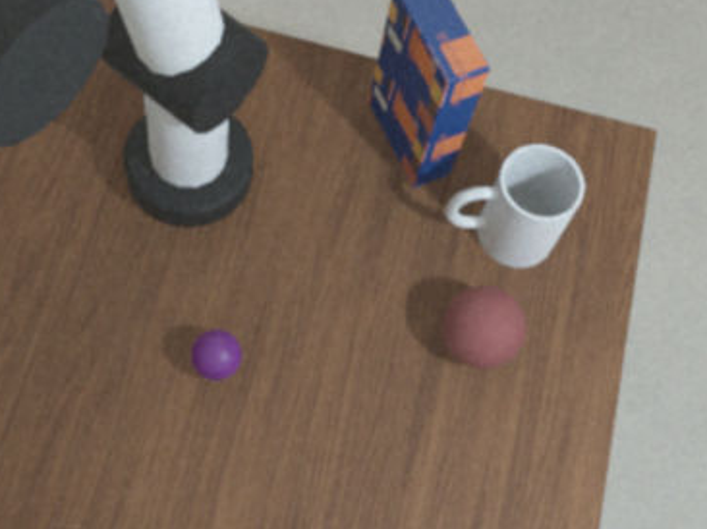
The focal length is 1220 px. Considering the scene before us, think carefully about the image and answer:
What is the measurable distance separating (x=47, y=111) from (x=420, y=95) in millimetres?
446

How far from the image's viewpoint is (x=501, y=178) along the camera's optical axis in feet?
3.179

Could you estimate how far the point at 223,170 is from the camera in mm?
1015

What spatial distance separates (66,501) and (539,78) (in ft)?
4.219

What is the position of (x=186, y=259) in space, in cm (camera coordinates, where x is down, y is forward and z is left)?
(-0.4, 101.9, 13.9)

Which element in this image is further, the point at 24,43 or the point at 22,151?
the point at 22,151

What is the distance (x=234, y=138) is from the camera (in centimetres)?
102.8

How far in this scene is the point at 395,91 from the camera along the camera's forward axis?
3.337 ft

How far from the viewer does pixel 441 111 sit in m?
0.942

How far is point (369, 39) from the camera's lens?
199.9cm

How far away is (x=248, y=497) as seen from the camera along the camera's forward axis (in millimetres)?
949

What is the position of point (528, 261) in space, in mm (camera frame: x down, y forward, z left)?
(-3, 1036, -148)

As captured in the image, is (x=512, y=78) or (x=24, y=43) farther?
(x=512, y=78)

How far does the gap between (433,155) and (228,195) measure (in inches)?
6.82

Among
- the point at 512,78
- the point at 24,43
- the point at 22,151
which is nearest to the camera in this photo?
the point at 24,43

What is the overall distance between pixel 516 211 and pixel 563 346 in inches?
5.27

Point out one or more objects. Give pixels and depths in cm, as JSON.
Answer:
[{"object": "ball", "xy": [215, 354], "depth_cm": 94.9}, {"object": "box", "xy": [425, 80], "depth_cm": 94.1}]

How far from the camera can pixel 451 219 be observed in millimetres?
1012
